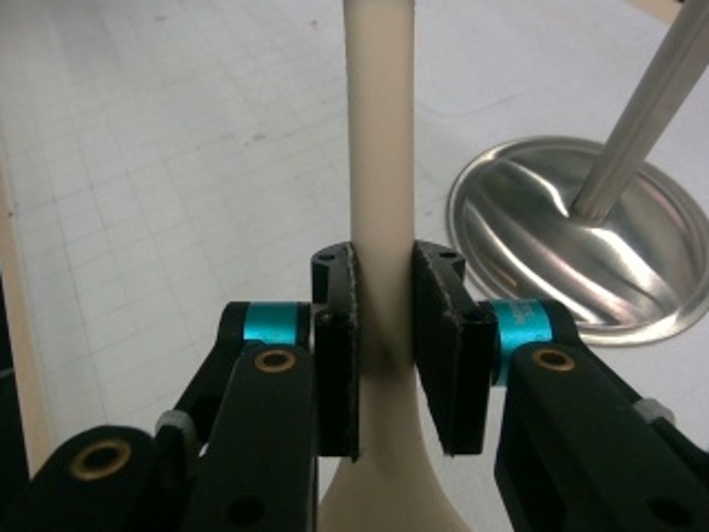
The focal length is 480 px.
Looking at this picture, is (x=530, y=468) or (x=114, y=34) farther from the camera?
(x=114, y=34)

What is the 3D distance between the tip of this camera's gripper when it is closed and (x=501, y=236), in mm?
170

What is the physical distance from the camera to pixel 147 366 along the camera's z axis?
23.0 centimetres

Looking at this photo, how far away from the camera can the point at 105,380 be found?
226mm

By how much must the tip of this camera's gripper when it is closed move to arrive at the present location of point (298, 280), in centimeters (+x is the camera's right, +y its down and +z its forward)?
(-3.4, 0.1, 14.2)

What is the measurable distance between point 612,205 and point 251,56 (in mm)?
281

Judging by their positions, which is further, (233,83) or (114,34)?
(114,34)

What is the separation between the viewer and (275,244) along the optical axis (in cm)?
26.8

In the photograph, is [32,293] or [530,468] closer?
[530,468]

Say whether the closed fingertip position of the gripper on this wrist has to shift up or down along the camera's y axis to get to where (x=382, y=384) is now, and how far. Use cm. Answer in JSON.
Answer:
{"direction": "down", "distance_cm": 2.0}

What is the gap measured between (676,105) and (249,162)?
0.225 metres

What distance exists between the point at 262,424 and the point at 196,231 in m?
0.237

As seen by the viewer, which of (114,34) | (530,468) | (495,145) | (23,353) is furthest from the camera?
(114,34)

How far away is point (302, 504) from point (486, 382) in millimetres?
42

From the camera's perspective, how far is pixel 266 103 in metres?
0.342

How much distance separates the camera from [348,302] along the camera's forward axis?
8.1 centimetres

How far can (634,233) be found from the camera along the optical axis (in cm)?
25.6

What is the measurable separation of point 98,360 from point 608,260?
0.259m

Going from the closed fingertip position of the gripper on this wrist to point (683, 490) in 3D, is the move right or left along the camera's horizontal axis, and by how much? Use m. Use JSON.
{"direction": "right", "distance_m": 0.027}

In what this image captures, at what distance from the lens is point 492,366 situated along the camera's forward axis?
0.079 m

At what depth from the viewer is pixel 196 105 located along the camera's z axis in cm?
34.2

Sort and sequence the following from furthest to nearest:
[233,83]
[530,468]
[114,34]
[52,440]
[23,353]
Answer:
[114,34], [233,83], [23,353], [52,440], [530,468]

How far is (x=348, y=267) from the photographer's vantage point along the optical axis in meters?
0.095

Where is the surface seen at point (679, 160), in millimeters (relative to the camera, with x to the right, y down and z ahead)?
(201, -65, 306)

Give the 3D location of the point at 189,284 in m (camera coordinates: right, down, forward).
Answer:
(-0.089, 0.010, 0.255)

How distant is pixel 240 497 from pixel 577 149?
311 millimetres

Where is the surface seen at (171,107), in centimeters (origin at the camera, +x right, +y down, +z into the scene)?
(-13.2, -11.4, 34.0)
